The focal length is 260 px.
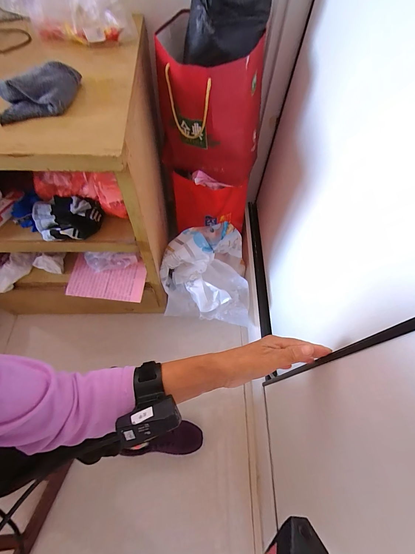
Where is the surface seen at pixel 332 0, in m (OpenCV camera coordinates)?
(0.304, -0.671, 0.628)

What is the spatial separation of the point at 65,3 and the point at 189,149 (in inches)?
12.97

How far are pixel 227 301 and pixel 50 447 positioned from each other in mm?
515

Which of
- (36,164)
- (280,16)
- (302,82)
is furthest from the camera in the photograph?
(302,82)

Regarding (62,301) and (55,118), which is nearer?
(55,118)

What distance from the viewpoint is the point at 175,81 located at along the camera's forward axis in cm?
50.9

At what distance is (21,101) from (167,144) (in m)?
0.345

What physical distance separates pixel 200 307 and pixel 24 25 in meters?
0.723

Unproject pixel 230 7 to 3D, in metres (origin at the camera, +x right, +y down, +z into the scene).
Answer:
(0.041, -0.475, 0.456)

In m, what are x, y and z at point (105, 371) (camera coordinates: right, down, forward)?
(-0.133, 0.124, 0.338)

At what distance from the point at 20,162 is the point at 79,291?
406 mm

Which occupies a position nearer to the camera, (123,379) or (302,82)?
(123,379)

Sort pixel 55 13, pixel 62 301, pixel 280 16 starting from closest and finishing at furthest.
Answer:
pixel 55 13
pixel 280 16
pixel 62 301

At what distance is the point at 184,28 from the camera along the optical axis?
0.567m

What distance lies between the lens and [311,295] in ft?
3.732

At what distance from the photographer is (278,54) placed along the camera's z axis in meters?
0.626

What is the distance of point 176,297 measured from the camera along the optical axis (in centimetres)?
78.8

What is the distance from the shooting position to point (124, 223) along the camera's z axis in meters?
0.554

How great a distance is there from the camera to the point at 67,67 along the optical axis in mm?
392

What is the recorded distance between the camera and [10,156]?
0.349 meters

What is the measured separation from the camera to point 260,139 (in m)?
0.823

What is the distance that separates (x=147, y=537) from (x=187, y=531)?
10.7 cm

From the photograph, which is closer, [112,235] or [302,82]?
[112,235]
